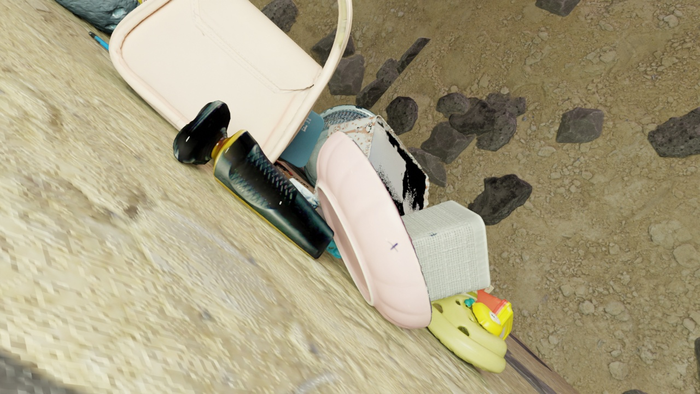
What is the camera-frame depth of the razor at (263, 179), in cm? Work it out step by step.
Edges: (192, 120), (323, 252)
True size across the view ~ 16.1 cm
Apparent size = sqrt((323 - 192)**2 + (252 - 120)**2) = 186 px
Focal length ~ 500 px
Depth = focal length * true size / apparent size = 500 * 16.1 / 186 = 43.3 cm
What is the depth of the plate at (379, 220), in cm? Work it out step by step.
Edges: (329, 136), (412, 329)
True size across the view ~ 19.1 cm
Apparent size = sqrt((412 - 329)**2 + (329 - 136)**2) = 210 px
Depth = focal length * true size / apparent size = 500 * 19.1 / 210 = 45.5 cm
